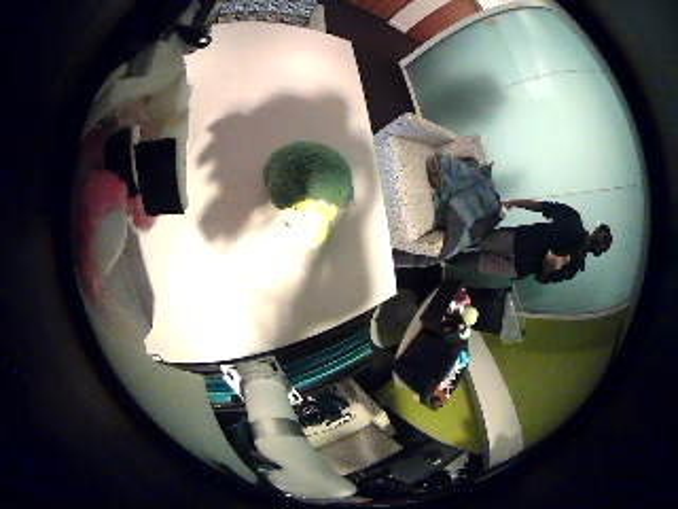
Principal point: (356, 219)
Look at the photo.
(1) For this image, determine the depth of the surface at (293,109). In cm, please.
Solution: 26.2 centimetres.
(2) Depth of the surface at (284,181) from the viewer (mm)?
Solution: 185 millimetres.
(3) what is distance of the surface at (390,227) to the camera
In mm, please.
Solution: 1014 millimetres.
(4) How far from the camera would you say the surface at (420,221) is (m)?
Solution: 0.948 metres.
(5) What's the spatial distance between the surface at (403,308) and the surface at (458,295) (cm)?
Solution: 66.2 centimetres.
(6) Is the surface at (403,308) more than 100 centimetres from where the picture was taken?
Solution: Yes.
